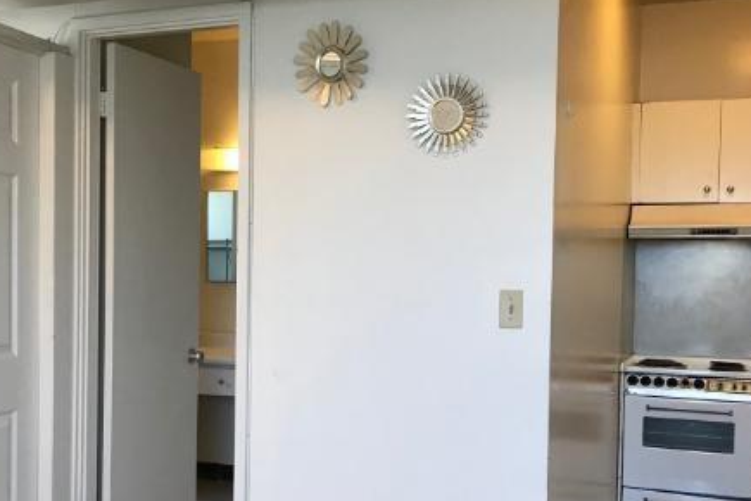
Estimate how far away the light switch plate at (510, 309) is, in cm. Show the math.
Opposite edges: (511, 289), (510, 329)
Actual size ≈ 11.8 cm
Size in the image = √((511 - 510)² + (329 - 289)²) = 40 px
Focal length ≈ 960 px
Distance from the camera = focal length · actual size / size in the image = 960 · 11.8 / 40 = 283.2 cm
